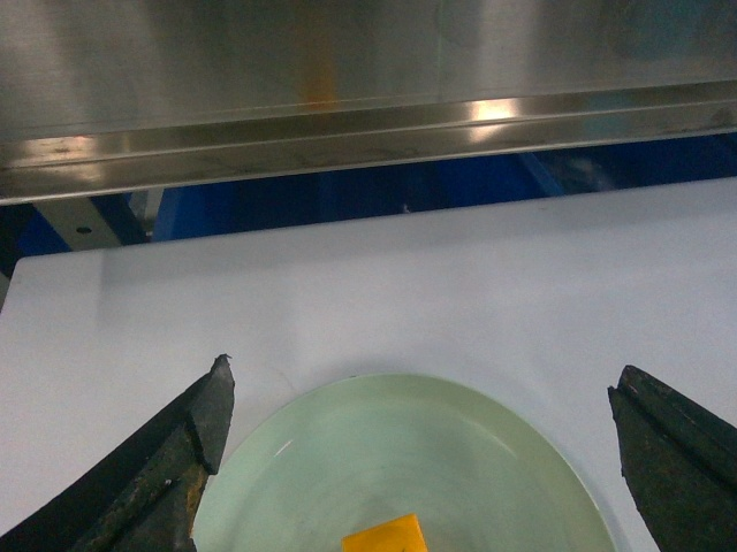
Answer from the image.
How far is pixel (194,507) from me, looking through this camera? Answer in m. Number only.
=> 0.087
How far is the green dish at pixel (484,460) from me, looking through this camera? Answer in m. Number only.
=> 0.219
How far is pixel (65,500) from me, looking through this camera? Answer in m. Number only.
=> 0.066
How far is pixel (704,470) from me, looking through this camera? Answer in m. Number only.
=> 0.078
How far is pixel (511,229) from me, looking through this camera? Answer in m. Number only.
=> 0.306
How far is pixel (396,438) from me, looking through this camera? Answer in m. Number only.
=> 0.223
